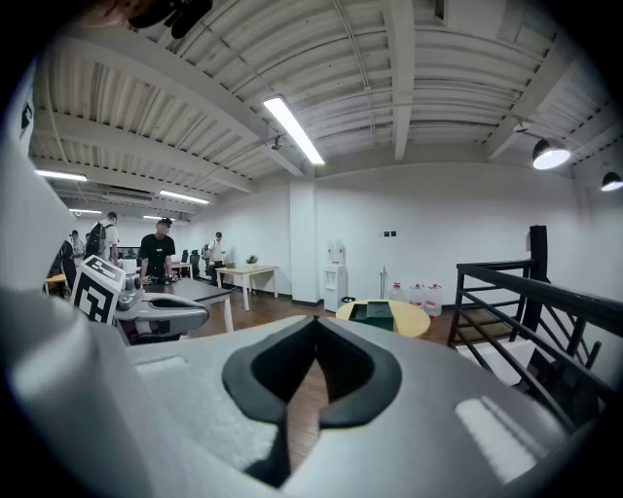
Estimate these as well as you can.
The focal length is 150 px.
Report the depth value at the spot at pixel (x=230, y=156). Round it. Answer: 225cm
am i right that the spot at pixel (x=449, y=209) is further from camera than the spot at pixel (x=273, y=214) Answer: No
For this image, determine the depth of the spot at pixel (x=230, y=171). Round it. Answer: 278cm
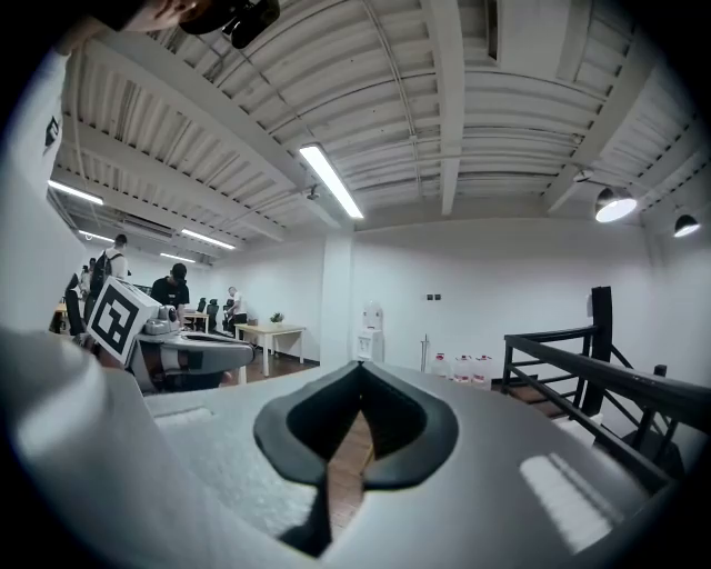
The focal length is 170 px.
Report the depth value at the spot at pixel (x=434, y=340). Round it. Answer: 228cm
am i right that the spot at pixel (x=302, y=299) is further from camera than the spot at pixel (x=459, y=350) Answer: Yes
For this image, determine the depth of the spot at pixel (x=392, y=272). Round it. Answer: 265cm
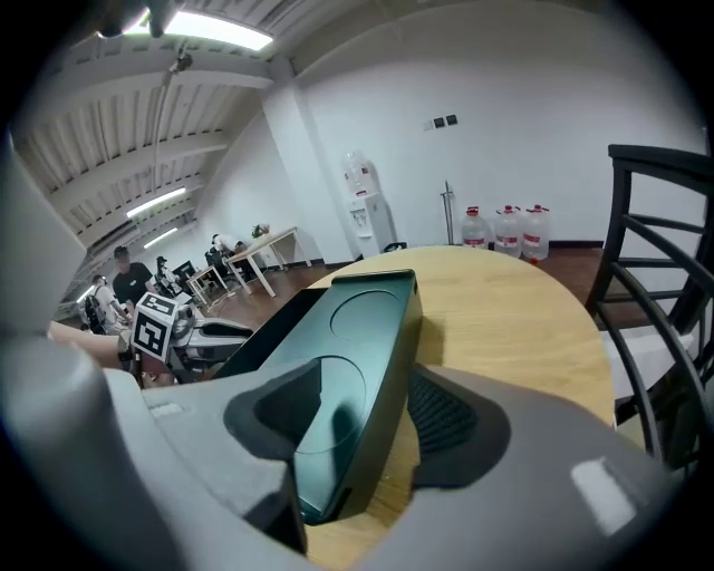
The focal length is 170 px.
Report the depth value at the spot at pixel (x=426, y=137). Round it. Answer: 119cm
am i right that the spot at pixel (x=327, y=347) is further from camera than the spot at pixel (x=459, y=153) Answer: No
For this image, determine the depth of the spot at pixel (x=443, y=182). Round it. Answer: 137cm
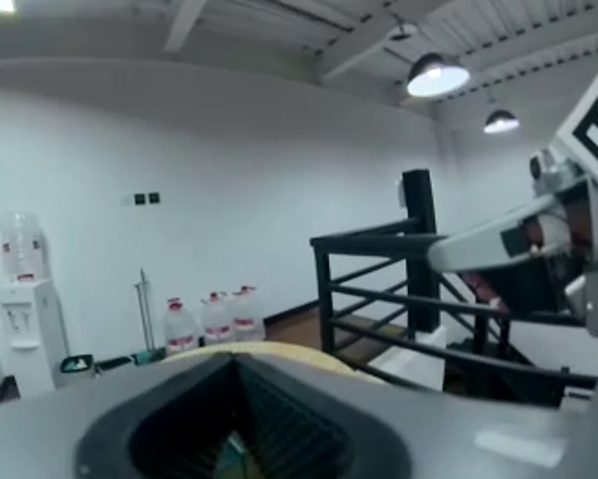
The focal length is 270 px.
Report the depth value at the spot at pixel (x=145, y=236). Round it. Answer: 187cm
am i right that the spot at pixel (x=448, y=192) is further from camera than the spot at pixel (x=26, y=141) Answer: Yes
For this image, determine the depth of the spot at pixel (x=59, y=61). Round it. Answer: 132cm
